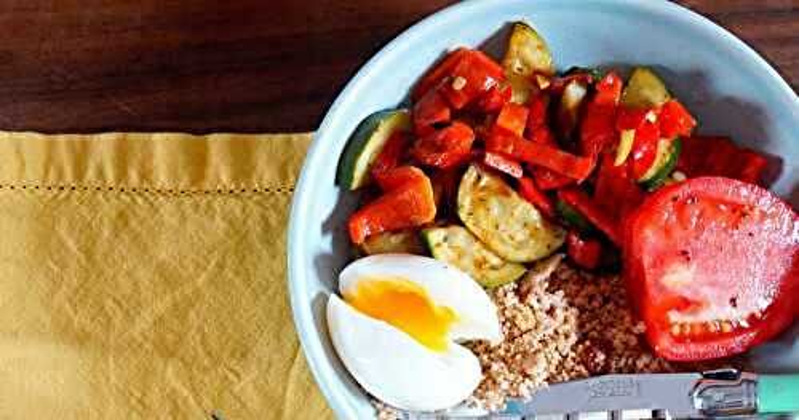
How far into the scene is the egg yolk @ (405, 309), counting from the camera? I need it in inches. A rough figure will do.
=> 24 in from the camera.
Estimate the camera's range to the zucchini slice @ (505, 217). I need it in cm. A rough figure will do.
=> 62 cm or so.
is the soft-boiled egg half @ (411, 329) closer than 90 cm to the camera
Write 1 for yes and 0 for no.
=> 1
